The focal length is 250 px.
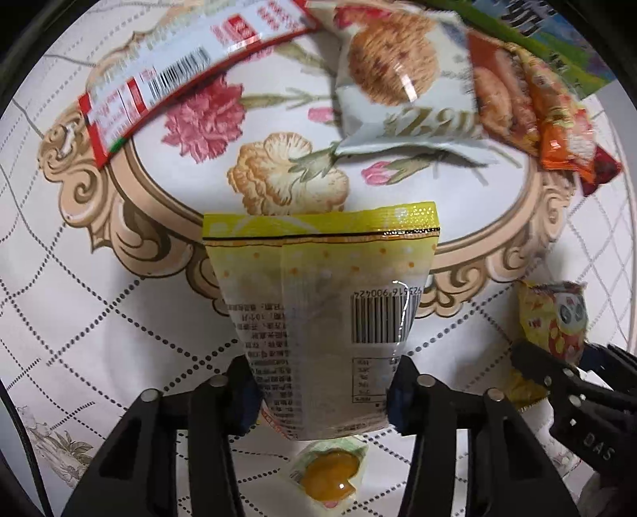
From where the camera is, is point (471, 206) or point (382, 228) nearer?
point (382, 228)

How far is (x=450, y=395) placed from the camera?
0.068 meters

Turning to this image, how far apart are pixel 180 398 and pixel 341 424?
0.212ft

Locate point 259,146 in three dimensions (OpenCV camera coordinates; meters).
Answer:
(-0.028, -0.054, 0.094)

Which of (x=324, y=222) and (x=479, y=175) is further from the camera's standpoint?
(x=479, y=175)

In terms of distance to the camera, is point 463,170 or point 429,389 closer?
point 429,389

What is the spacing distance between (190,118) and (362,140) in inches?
3.14

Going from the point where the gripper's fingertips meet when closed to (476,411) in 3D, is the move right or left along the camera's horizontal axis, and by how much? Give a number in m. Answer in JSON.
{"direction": "right", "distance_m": 0.051}

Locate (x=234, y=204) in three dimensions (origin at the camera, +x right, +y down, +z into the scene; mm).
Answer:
(-39, -29, 99)

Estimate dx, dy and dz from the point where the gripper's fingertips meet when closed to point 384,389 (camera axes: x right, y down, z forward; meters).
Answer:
(0.023, 0.009, -0.047)

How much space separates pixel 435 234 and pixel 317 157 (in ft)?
0.191

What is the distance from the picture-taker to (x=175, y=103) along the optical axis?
82 millimetres

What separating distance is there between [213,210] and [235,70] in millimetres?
71

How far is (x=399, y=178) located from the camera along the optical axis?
10.1 centimetres

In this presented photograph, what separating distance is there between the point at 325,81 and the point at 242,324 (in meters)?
0.108

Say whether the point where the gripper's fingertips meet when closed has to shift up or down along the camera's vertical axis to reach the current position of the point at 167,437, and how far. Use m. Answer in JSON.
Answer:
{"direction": "down", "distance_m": 0.020}

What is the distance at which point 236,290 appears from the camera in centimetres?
7.2

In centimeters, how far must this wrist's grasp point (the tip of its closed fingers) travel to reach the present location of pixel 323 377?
4.9

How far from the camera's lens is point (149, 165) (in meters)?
0.088

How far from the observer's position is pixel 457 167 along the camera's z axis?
100 millimetres

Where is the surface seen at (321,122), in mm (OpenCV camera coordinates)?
(-1, -65, 93)

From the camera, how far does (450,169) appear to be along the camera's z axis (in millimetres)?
100

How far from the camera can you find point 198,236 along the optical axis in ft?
0.333

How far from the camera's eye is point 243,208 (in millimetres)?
99

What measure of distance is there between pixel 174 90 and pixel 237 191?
0.214 feet
